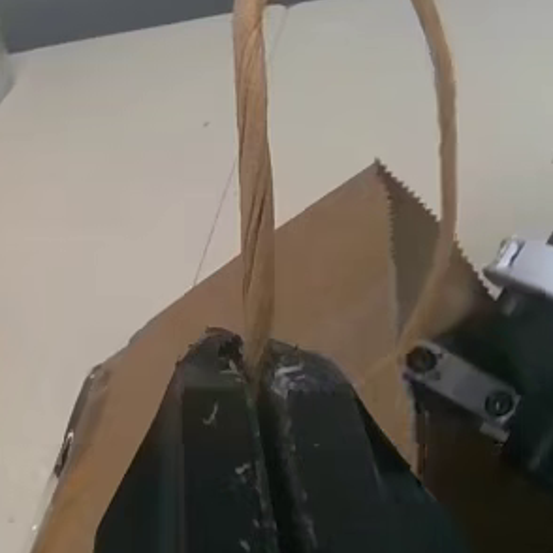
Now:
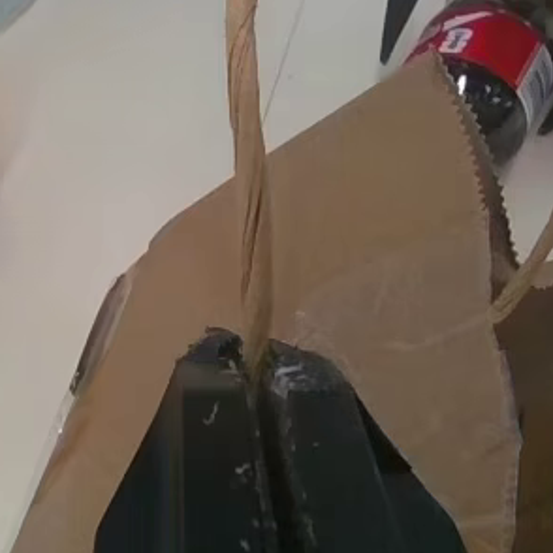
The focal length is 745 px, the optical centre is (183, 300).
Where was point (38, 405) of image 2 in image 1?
out of view
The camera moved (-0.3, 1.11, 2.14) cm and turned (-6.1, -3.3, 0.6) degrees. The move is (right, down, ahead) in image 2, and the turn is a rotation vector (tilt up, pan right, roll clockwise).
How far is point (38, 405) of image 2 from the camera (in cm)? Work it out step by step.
Same point in image 1: out of view, so can't triangulate
Estimated depth ~ 33.2 cm
